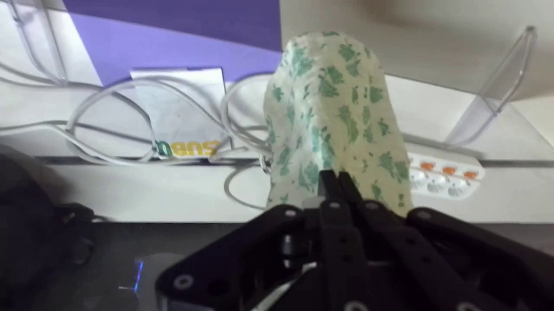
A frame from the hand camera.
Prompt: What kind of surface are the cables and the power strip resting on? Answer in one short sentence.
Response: They are on a white, shelf-like surface.

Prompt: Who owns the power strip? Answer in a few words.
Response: Can't tell from the photo.

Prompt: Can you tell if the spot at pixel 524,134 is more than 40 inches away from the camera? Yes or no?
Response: No.

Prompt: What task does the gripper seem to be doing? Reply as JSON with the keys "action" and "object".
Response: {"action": "grasping or handling", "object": "white cloth-like item with a green leafy pattern"}

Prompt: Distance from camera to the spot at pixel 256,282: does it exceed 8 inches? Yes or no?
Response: No.

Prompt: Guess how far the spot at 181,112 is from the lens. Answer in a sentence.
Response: It's roughly 18.6 inches from the lens.

